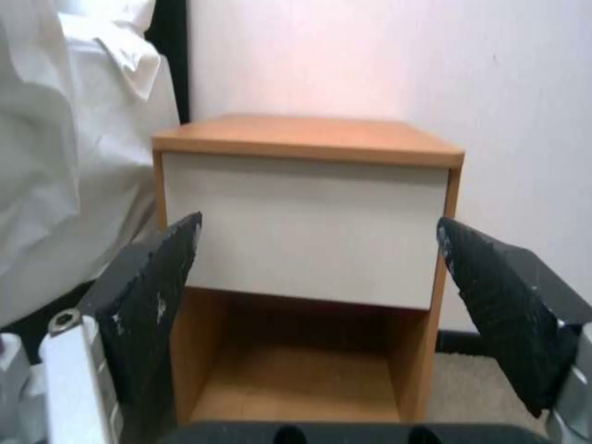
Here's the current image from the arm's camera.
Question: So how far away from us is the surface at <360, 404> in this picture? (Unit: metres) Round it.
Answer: ~0.54 metres.

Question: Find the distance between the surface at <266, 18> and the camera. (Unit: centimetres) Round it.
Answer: ~63 centimetres.

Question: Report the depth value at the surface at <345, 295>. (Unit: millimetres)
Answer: ~402 millimetres.

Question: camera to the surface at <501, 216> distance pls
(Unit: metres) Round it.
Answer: ~0.66 metres.

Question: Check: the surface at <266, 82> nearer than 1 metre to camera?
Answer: Yes.

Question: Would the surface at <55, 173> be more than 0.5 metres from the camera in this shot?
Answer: No.

